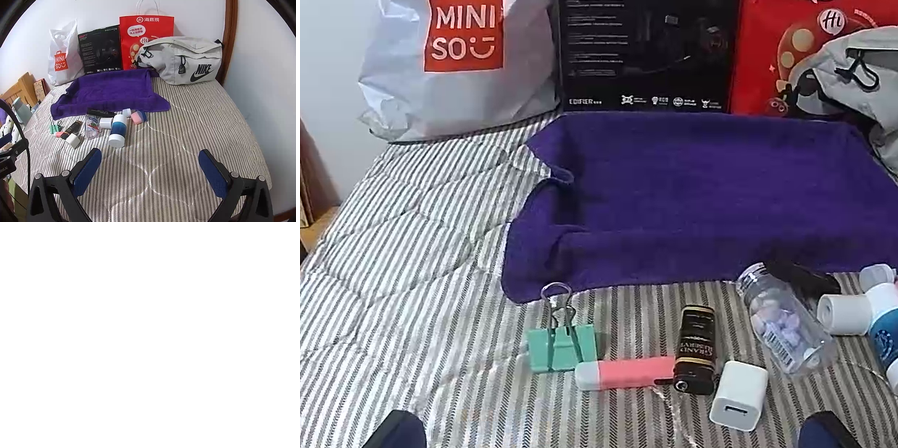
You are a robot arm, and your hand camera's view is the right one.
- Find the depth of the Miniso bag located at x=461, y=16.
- About 0.375 meters
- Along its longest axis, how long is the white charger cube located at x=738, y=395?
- About 0.039 meters
